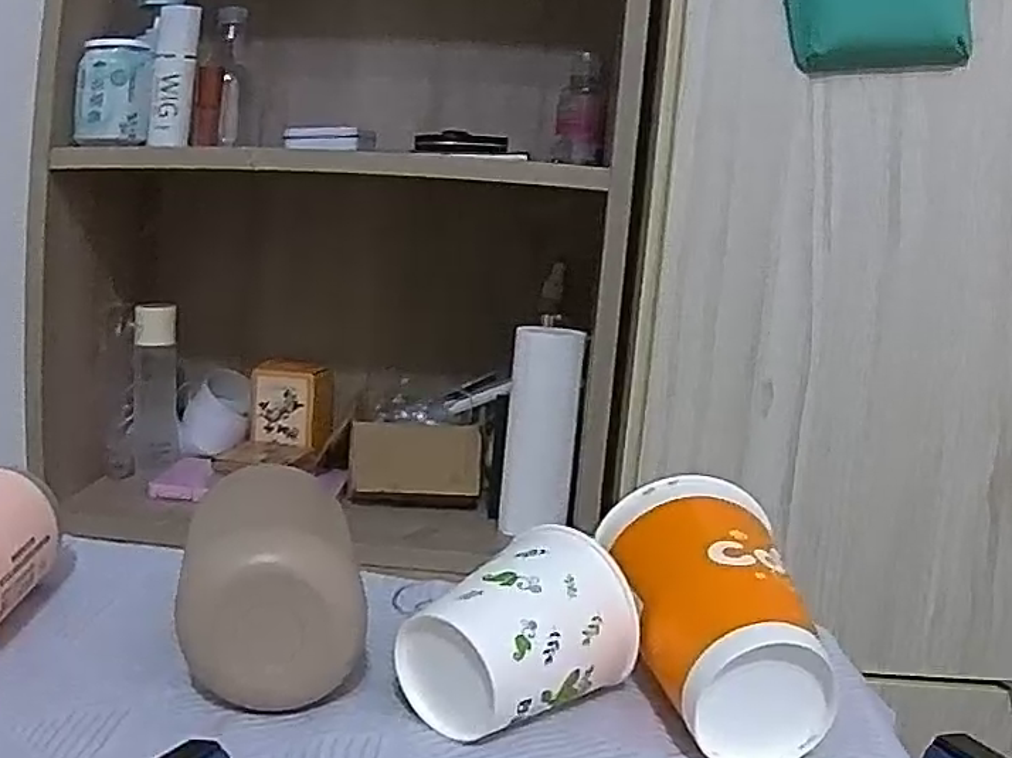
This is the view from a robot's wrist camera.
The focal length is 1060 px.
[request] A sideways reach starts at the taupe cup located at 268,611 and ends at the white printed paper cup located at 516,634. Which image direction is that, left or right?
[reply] Right.
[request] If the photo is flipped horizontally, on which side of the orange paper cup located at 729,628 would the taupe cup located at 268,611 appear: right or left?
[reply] Right.
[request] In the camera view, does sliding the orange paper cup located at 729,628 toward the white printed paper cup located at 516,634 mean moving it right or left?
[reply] Left.
